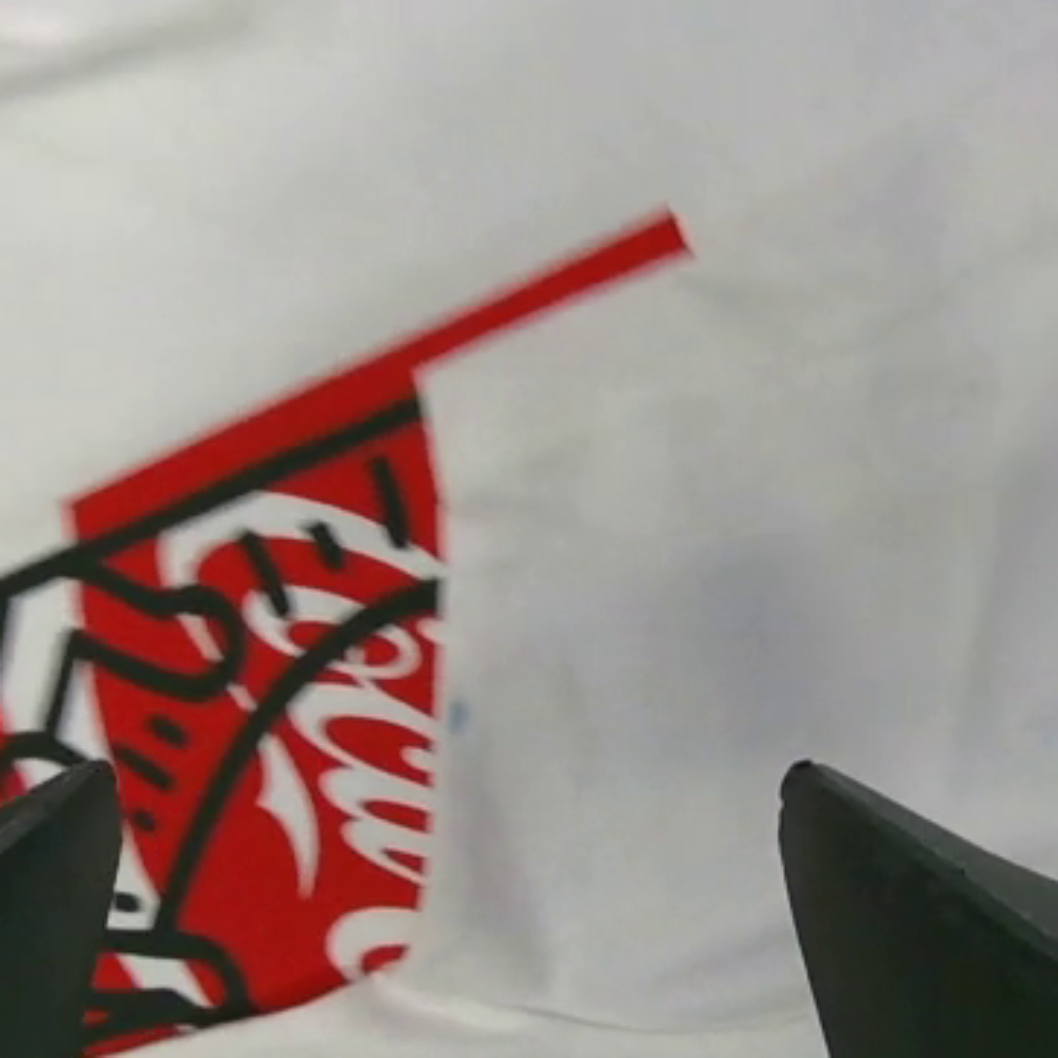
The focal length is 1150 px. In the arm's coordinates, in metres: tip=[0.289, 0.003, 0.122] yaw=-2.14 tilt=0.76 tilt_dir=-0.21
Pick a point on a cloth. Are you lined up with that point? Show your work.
Cloth: at (858, 304)
Where the gripper would land if lowered vertically: (602, 656)
Gap right in the picture ≈ 0.047 m
Gap up in the picture ≈ 0.071 m
Picture right, in the arm's axes = (cos(yaw), sin(yaw)) = (cos(-2.14), sin(-2.14)) = (-0.539, -0.842)
Picture up, in the arm's axes = (-sin(yaw), cos(yaw)) = (0.842, -0.539)
Move = gap right × picture right + gap up × picture up = 0.047 × (-0.539, -0.842) + 0.071 × (0.842, -0.539) = (0.034, -0.078) m
Target = tip + move = (0.289, 0.003) + (0.034, -0.078) = (0.323, -0.075) m
Distance to move = √(0.034² + (-0.078)²) = 0.085 m
Lined up (within 0.02 m)? 0.085 ≥ 0.02, so no
